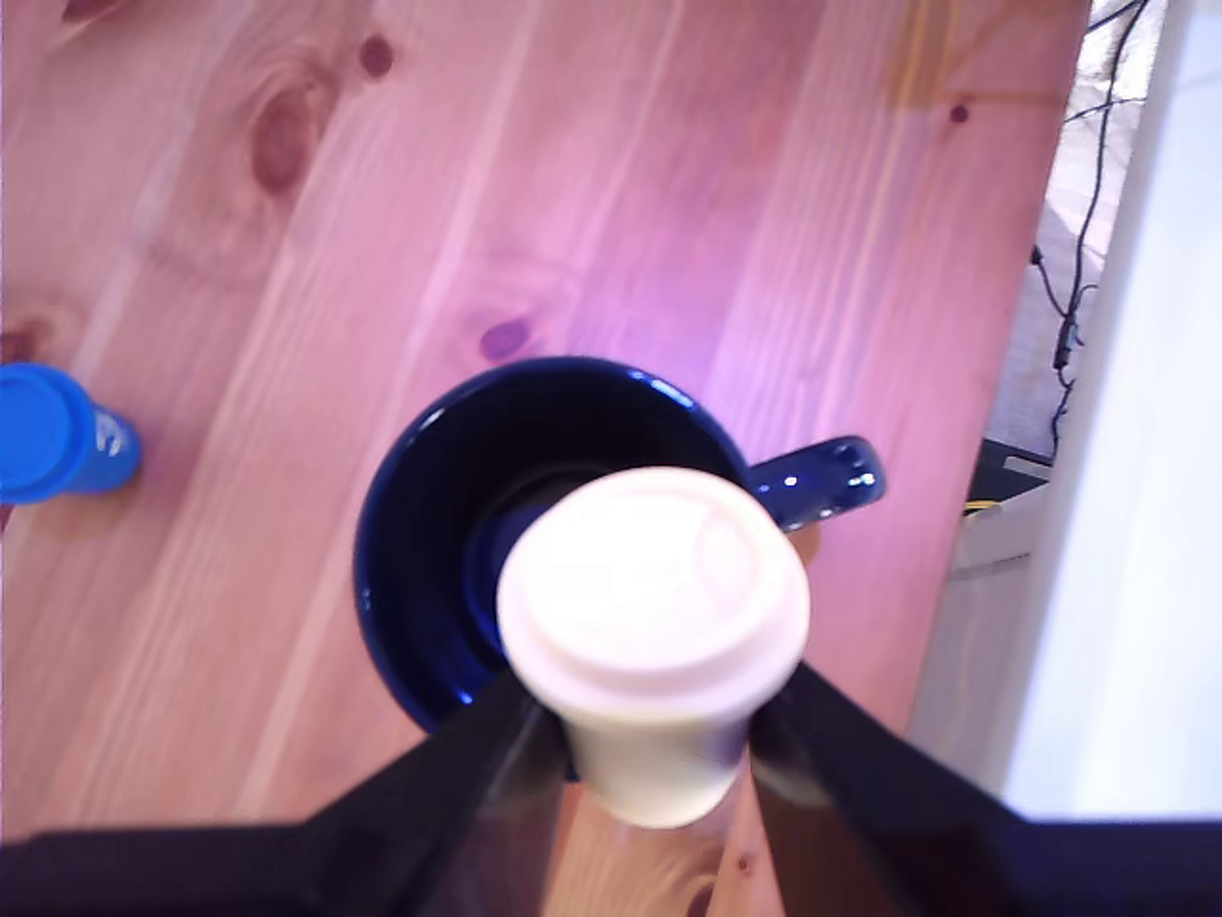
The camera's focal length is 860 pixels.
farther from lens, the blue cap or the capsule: The blue cap.
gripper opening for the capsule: 3.3 cm.
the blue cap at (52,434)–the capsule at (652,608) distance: 19.5 cm.
